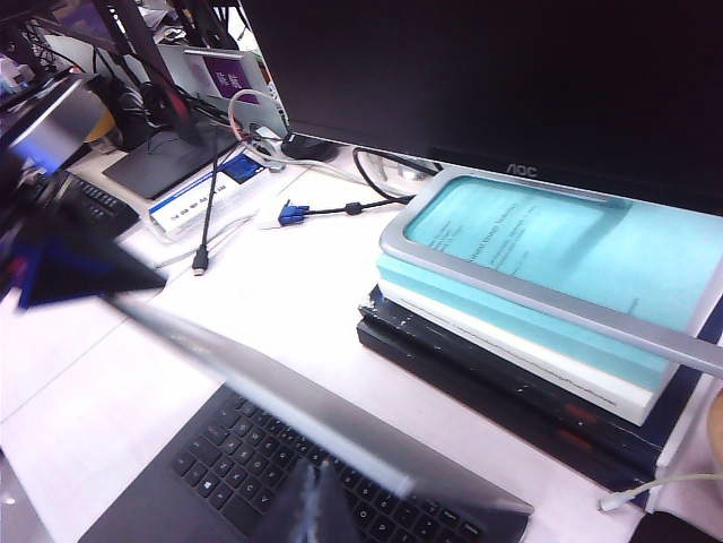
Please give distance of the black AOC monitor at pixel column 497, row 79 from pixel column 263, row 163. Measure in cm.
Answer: approx 59.1 cm
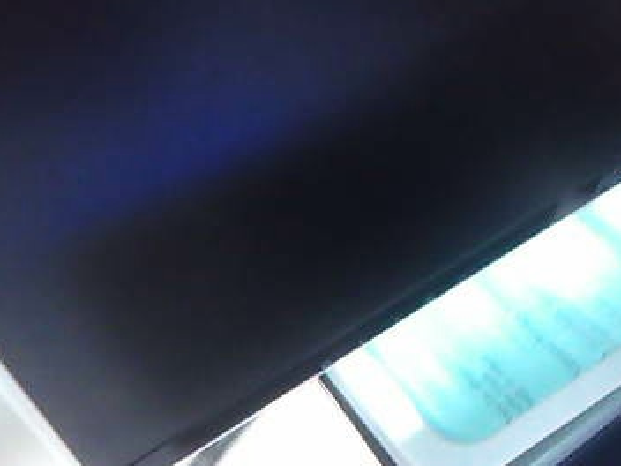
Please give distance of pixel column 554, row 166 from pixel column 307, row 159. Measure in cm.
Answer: approx 12.7 cm
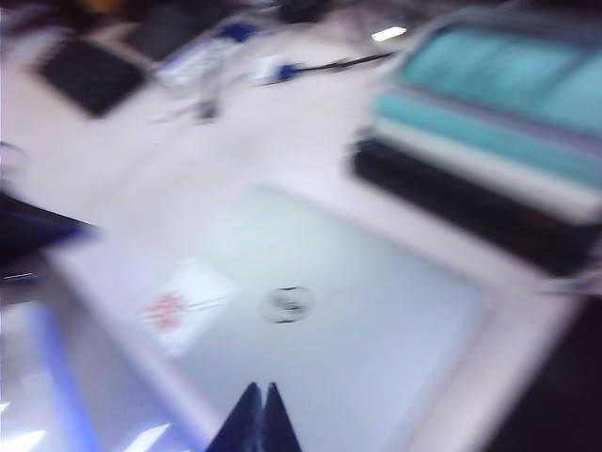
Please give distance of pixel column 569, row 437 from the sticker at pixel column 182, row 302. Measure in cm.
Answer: approx 38.4 cm
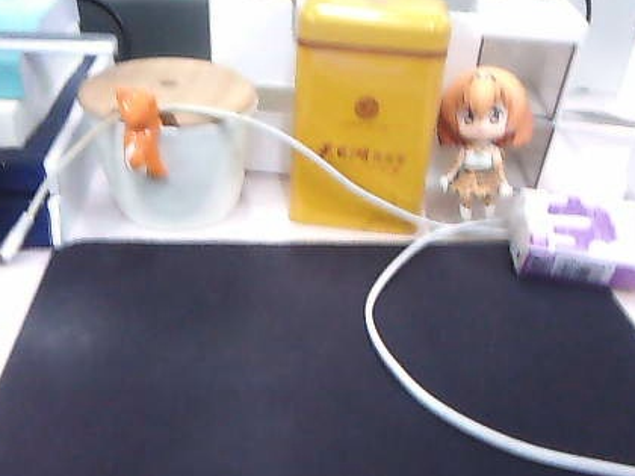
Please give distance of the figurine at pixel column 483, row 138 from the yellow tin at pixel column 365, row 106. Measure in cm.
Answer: approx 7.9 cm
